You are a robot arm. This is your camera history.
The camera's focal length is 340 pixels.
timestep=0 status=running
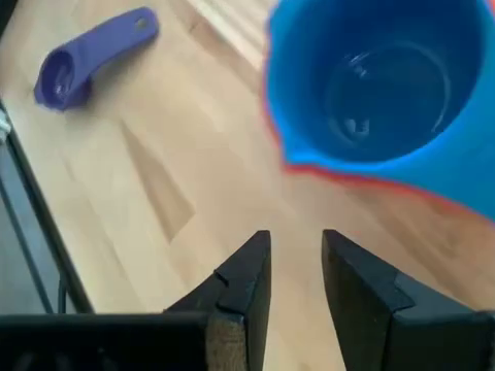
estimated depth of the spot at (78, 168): 30.6cm.
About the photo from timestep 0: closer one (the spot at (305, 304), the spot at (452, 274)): The spot at (452, 274).
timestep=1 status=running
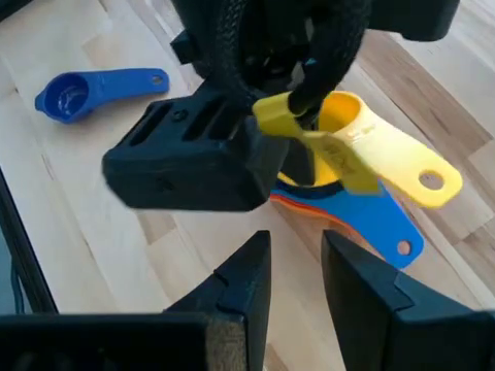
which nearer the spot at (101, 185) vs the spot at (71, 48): The spot at (101, 185).
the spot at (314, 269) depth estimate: 27.6cm.
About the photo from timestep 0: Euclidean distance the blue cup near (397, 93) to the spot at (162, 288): 19.6cm.
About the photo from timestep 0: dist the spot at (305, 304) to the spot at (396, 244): 5.9cm.
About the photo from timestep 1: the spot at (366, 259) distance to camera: 7.9cm.
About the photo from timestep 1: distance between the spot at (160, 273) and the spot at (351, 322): 25.2cm.
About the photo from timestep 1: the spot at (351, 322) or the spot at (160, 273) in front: The spot at (351, 322).
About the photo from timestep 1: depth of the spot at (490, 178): 26.3cm.
